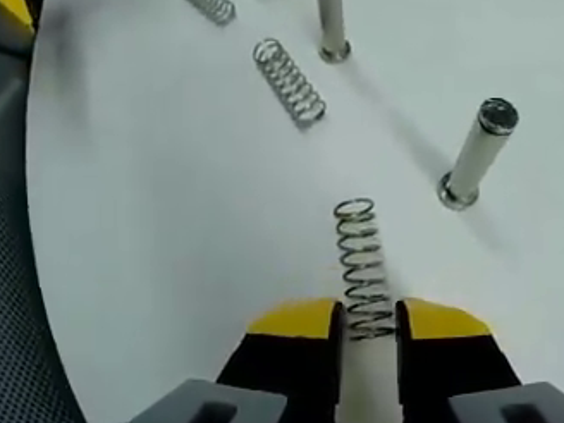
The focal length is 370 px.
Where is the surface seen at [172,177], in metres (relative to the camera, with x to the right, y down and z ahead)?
(-0.052, -0.014, 0.166)

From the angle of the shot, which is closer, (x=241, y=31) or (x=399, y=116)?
(x=399, y=116)

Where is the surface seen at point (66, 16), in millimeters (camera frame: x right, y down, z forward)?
(-210, -161, 258)

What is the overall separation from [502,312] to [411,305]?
42 mm

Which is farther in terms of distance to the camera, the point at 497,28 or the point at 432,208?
the point at 497,28

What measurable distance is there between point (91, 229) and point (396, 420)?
0.16 metres

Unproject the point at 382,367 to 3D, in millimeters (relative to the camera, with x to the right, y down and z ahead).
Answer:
(33, 57, 119)

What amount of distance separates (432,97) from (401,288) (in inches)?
3.52

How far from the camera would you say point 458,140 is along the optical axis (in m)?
0.14

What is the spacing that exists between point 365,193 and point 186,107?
0.10 m

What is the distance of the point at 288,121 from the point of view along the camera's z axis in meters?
0.16

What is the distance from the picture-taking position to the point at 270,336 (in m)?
0.10

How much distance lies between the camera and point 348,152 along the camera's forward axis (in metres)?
0.15

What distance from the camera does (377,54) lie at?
0.17m

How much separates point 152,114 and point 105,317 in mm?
106

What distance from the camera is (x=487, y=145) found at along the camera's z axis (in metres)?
0.09

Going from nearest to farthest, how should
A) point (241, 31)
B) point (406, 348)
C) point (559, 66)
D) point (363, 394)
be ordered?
point (406, 348) < point (363, 394) < point (559, 66) < point (241, 31)

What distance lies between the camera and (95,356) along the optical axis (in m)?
0.14

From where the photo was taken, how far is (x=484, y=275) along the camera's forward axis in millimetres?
121

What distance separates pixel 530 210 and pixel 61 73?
11.94 inches

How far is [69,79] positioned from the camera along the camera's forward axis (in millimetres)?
216

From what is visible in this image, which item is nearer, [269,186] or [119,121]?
[269,186]

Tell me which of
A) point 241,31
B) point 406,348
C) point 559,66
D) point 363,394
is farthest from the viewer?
point 241,31
